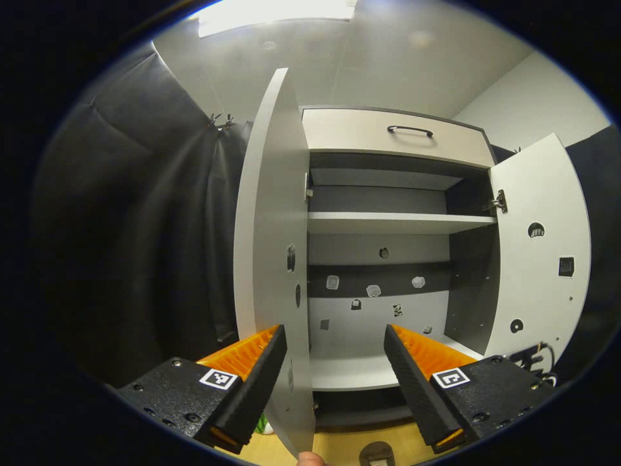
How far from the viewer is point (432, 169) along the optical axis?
1.567 feet

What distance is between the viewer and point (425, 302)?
0.607 meters

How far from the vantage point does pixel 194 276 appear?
664 mm

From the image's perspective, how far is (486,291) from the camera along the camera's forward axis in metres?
0.398

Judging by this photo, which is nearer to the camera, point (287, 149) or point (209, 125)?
point (287, 149)

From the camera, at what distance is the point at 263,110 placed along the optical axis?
0.528ft

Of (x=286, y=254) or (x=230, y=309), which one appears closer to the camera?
(x=286, y=254)

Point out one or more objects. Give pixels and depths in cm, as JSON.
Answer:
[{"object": "tall white-and-grey shoe cabinet", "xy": [396, 223], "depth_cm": 46.0}]

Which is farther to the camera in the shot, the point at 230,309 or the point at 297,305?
the point at 230,309

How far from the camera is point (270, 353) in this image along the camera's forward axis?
0.342 ft

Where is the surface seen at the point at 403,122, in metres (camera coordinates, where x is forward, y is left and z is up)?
(0.433, -0.234, 0.335)

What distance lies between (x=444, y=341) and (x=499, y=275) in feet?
1.166

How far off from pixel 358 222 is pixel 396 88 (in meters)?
1.966

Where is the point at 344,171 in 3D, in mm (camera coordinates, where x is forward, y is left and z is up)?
(558, -93, 200)

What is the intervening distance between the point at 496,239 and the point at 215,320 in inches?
39.78

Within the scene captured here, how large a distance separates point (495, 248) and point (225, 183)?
0.997m

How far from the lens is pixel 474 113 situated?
1321mm

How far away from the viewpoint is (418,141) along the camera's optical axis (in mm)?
420
